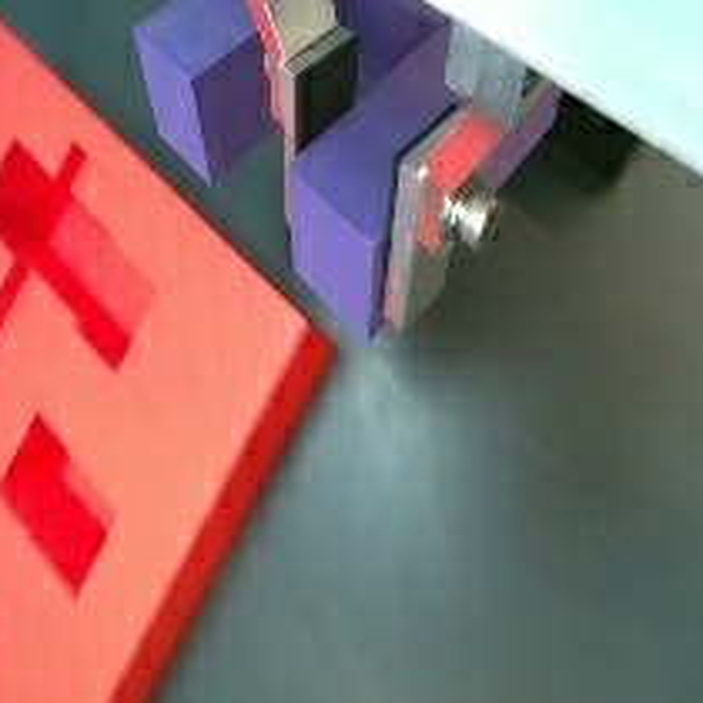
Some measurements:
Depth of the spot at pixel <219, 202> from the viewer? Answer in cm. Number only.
28.1
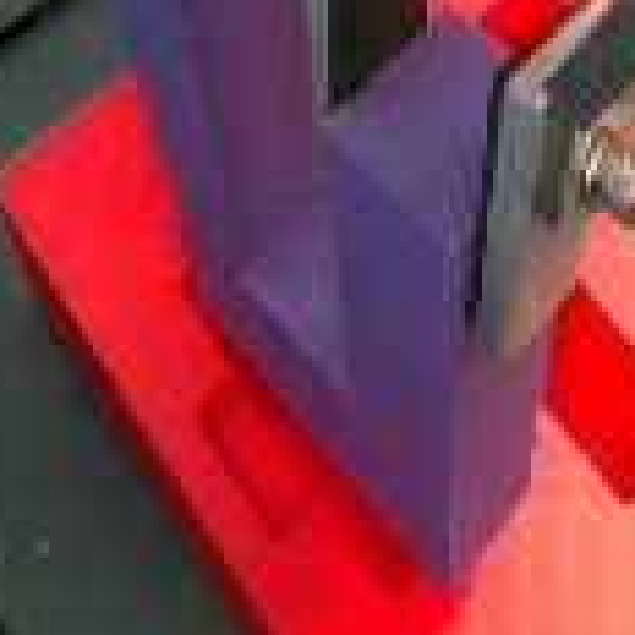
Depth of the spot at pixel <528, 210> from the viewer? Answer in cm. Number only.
11.7
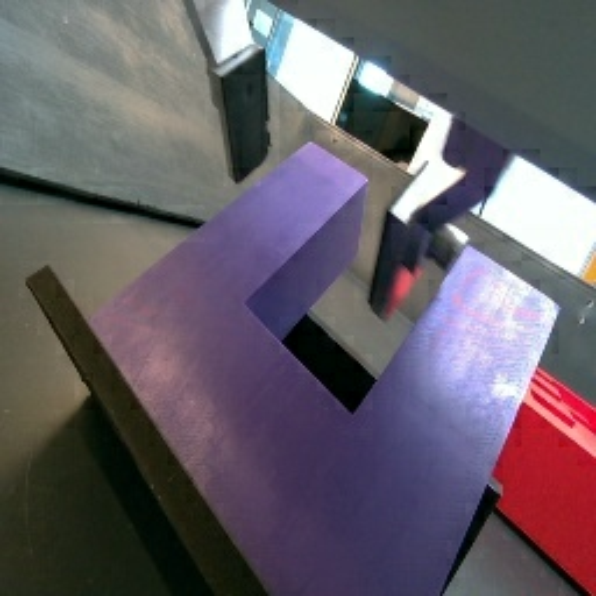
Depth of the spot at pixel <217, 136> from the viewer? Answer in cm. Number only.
39.1
